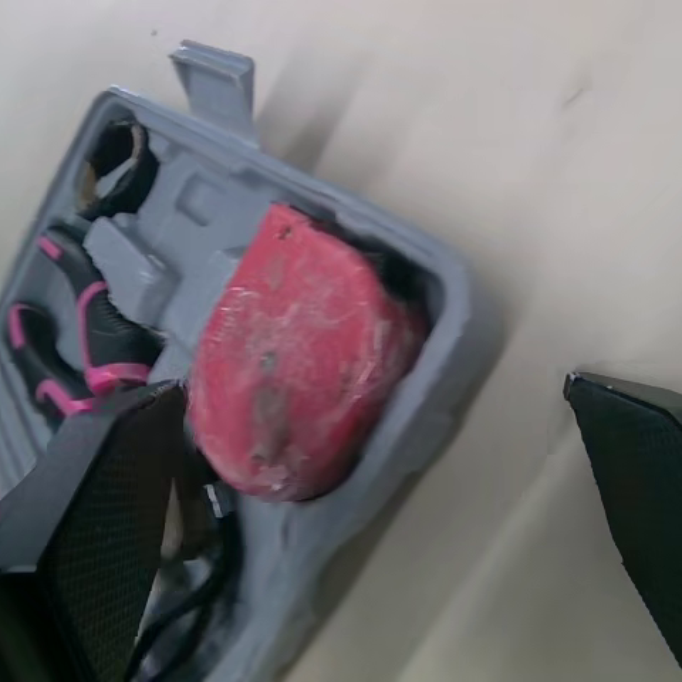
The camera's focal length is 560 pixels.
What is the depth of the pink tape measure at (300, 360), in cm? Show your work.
Actual size ≈ 5.8 cm
Endpoints: (232, 485), (367, 238)
Size in the image = √((367 - 232)² + (485 - 238)²) = 281 px
Depth = focal length × actual size / size in the image = 560 × 5.8 / 281 = 11.6 cm
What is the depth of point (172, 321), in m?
0.17
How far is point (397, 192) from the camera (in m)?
0.13
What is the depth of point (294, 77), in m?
0.17
